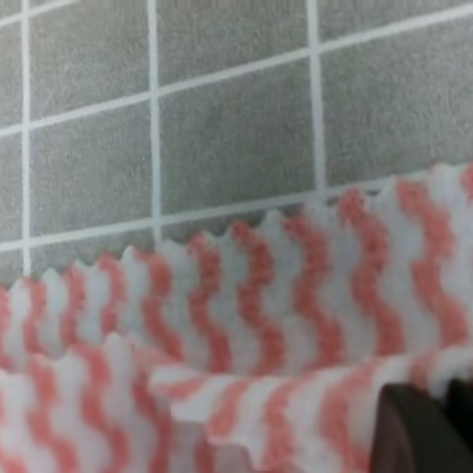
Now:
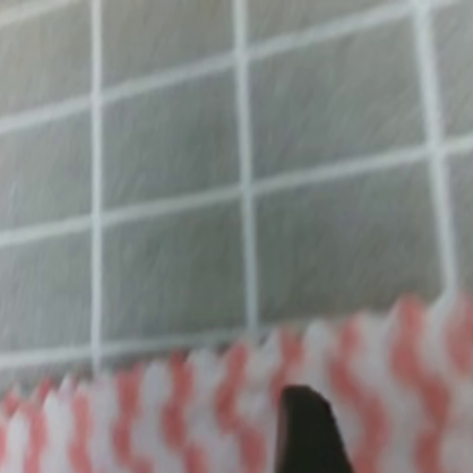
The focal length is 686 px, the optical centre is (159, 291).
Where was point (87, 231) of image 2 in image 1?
[145, 105]
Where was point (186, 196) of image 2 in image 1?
[249, 61]
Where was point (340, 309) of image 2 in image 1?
[413, 166]
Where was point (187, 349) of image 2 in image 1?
[252, 214]
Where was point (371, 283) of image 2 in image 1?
[447, 137]
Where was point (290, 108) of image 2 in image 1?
out of view
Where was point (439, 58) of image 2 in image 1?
out of view
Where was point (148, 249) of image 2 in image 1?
[210, 118]
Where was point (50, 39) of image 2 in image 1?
out of view
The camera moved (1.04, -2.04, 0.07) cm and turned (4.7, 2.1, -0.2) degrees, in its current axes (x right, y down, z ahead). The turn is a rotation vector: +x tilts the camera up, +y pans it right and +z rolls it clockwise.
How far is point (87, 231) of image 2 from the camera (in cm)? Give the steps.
In image 1: (145, 105)
Lens distortion: small
With the camera's turn undone = (145, 105) rotated by (-4.7, -2.1, 0.2) degrees = (121, 164)
Disparity in y = 164 - 231 = -67 px
Pixels from centre = 164 - 291 = -127 px
Depth = (focal length * move down - pixels from centre * move ahead) / disparity = (686 * (-2.04) - (-127) * 0.07) / (-67) = (-1399.44 - (-8.89)) / (-67) = -1390.55 / (-67) = 20.8 cm
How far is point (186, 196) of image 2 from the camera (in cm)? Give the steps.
In image 1: (249, 61)
Lens distortion: small
With the camera's turn undone = (249, 61) rotated by (-4.7, -2.1, 0.2) degrees = (222, 123)
Disparity in y = 123 - 196 = -73 px
Pixels from centre = 123 - 291 = -168 px
Depth = (focal length * move down - pixels from centre * move ahead) / disparity = (686 * (-2.04) - (-168) * 0.07) / (-73) = (-1399.44 - (-11.76)) / (-73) = -1387.68 / (-73) = 19.0 cm
